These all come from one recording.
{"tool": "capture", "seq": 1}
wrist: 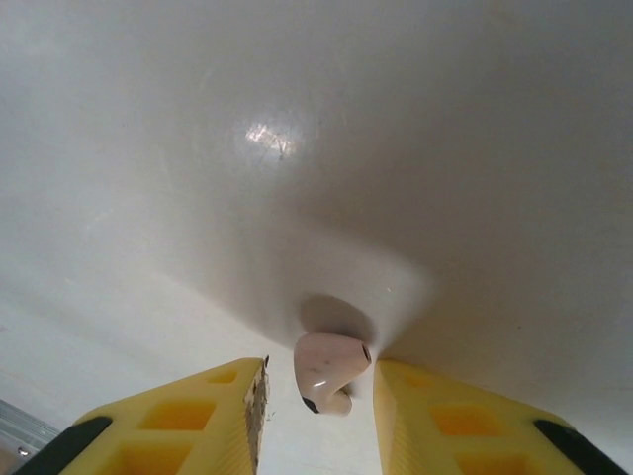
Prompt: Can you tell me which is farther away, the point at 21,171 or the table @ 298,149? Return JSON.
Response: {"estimate": "point at 21,171"}

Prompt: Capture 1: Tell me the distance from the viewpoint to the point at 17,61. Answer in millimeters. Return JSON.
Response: {"estimate_mm": 71}

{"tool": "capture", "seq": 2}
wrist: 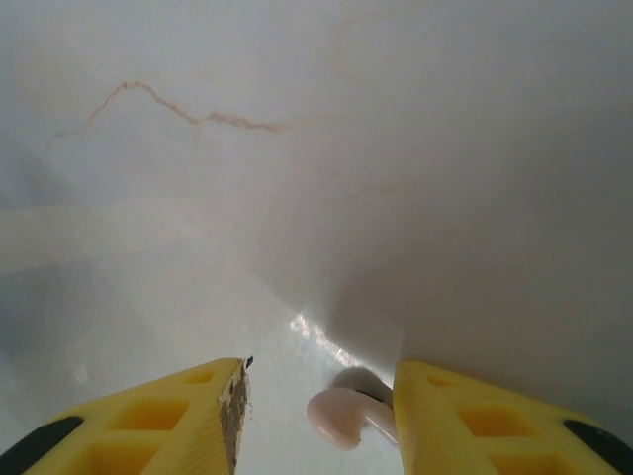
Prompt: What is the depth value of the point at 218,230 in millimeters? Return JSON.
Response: {"estimate_mm": 120}

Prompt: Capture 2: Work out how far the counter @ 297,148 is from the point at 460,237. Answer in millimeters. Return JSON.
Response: {"estimate_mm": 46}

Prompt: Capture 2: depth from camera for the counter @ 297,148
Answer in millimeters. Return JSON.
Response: {"estimate_mm": 100}

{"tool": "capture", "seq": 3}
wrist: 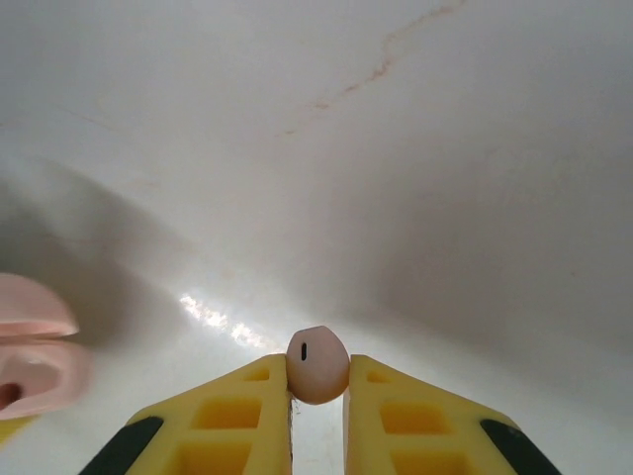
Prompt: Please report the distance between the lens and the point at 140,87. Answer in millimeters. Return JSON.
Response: {"estimate_mm": 128}

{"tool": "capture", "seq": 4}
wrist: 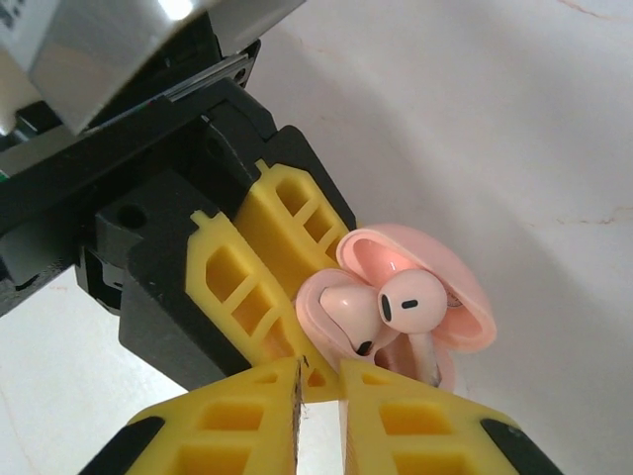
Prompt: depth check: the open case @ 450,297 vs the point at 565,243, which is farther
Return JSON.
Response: {"estimate": "point at 565,243"}

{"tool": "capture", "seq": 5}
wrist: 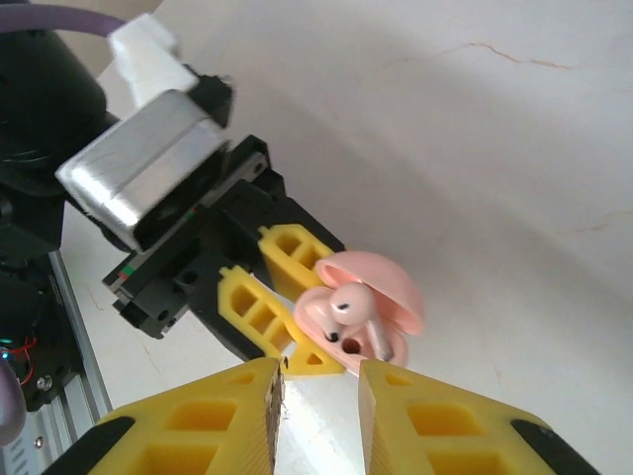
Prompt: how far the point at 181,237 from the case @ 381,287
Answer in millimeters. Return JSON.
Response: {"estimate_mm": 84}

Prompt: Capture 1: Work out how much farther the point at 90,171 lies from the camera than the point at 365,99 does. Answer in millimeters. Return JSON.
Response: {"estimate_mm": 28}

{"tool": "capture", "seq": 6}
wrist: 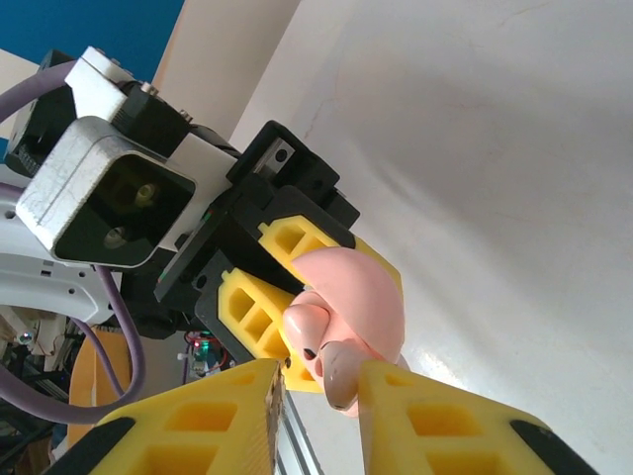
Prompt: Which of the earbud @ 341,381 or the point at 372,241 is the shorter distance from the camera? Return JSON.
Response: {"estimate": "earbud @ 341,381"}

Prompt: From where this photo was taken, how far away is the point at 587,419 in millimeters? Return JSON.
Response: {"estimate_mm": 198}

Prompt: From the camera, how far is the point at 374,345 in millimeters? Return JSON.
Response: {"estimate_mm": 100}

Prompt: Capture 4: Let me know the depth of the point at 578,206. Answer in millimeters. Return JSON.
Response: {"estimate_mm": 178}

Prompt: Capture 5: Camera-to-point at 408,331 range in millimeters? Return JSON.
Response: {"estimate_mm": 145}

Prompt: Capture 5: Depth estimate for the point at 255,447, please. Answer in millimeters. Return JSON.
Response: {"estimate_mm": 63}

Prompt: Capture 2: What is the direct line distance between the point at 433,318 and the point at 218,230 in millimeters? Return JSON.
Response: {"estimate_mm": 68}

